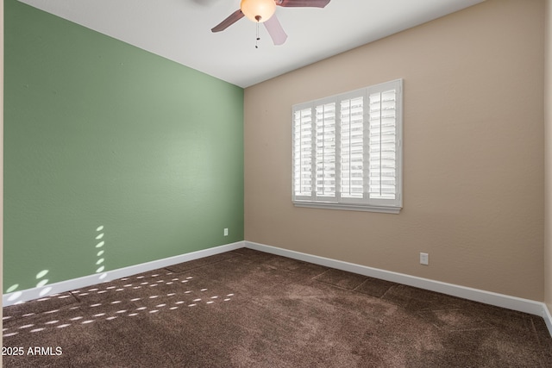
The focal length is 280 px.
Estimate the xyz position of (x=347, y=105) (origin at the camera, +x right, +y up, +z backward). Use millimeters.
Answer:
(889, 980, -3516)

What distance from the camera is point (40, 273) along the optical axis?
2754 millimetres

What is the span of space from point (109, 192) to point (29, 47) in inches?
61.6

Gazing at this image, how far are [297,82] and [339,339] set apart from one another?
331 cm

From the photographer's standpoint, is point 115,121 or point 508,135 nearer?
point 508,135

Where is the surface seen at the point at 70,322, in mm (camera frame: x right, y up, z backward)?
(-1683, -1136, -2303)

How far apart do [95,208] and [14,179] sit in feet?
2.40

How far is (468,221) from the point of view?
273 cm

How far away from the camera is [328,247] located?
3.78 meters

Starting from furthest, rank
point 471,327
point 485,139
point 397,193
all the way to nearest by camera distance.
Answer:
point 397,193 > point 485,139 > point 471,327

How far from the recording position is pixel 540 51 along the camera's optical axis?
241 cm

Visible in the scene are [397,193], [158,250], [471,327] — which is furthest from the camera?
[158,250]

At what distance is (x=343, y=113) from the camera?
3545 millimetres

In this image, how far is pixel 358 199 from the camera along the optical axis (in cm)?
342

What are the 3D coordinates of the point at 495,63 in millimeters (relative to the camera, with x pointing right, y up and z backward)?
(2023, 1113, -2594)

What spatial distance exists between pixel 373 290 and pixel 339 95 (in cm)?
235

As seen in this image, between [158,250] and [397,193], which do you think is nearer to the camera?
[397,193]

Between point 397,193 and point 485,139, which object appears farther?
point 397,193

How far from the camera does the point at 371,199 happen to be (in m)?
3.32

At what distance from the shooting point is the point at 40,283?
2.76 m

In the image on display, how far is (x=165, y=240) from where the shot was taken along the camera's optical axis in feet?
12.4

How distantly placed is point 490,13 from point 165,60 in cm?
364

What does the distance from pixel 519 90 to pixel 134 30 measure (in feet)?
12.7
